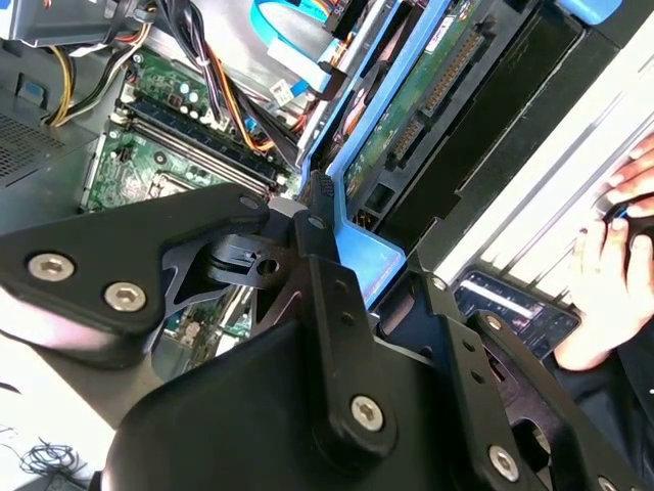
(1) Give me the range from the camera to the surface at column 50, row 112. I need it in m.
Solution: 0.359 m
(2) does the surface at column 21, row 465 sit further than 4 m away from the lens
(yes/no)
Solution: No
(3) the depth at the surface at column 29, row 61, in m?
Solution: 0.340 m
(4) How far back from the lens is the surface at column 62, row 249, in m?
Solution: 0.067 m
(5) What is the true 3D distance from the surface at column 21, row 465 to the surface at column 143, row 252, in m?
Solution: 2.482 m
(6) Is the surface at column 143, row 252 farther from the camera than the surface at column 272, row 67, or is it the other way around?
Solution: The surface at column 272, row 67
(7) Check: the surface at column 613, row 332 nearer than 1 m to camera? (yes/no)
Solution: Yes
